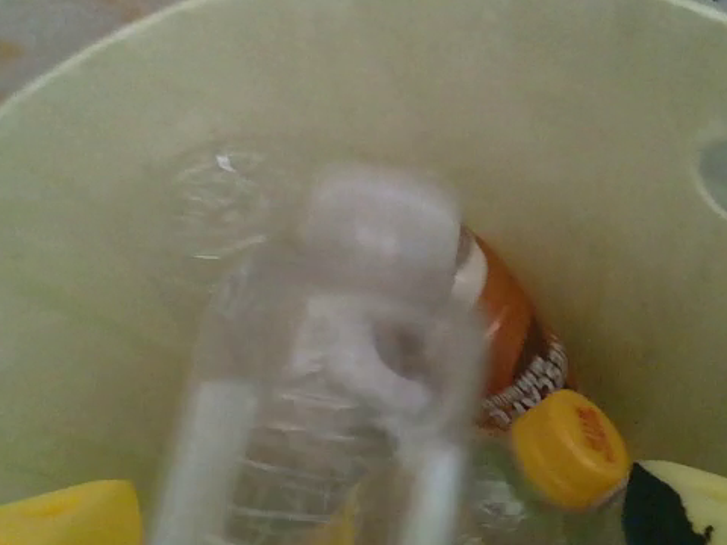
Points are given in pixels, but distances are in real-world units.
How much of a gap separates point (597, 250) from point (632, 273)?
0.049 ft

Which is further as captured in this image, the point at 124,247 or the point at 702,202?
the point at 124,247

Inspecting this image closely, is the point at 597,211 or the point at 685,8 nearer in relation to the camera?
the point at 685,8

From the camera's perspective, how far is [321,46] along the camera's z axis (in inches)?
7.31

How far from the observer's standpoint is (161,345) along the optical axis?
241mm

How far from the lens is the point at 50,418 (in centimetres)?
19.9

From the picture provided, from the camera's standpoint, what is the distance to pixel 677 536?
7.6 cm

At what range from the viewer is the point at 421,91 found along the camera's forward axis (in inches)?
7.73

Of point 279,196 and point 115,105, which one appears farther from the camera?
point 279,196

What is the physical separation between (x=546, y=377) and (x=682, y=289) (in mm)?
63

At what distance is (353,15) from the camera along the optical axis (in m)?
0.18

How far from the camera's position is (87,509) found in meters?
0.08

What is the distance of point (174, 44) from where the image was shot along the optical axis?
0.17 meters

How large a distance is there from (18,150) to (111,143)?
0.085ft

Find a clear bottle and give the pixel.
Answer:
(324, 424)

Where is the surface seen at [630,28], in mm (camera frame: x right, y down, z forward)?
(68, -63, 151)

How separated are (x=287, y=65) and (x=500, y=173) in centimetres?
8.6

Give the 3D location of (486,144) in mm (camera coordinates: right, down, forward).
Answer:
(43, -45, 209)
